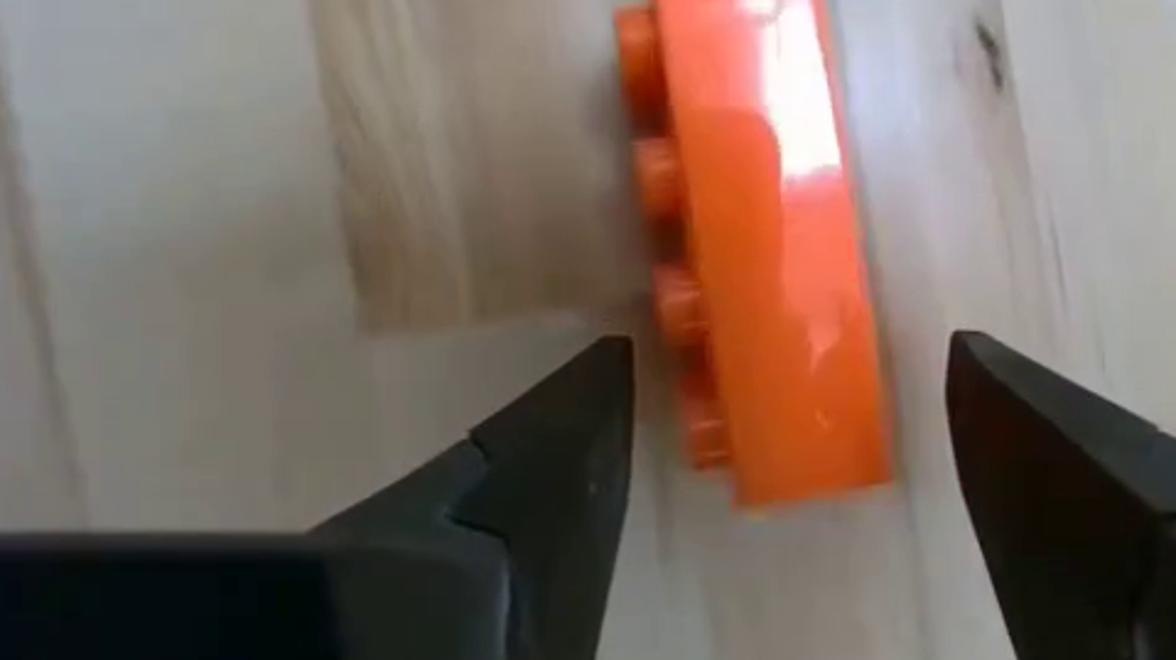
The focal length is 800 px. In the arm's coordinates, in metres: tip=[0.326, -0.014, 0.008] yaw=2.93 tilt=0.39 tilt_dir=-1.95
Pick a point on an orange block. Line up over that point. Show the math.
Orange block: at (762, 222)
Spot straight below the gripper: (780, 370)
Error right in the image ≈ -0.005 m
Error up in the image ≈ 0.019 m
Image right, in the arm's axes = (cos(yaw), sin(yaw)) = (cos(2.93), sin(2.93)) = (-0.978, 0.210)
Image up, in the arm's axes = (-sin(yaw), cos(yaw)) = (-0.210, -0.978)
Move = error right × image right + error up × image up = -0.005 × (-0.978, 0.210) + 0.019 × (-0.210, -0.978) = (0.001, -0.020) m
Goal = tip + move = (0.326, -0.014) + (0.001, -0.020) = (0.327, -0.034) m
Length of the move = √(0.001² + (-0.020)²) = 0.02002 m
Lined up before moving (within 0.02 m)? 0.02002 ≥ 0.02, so no
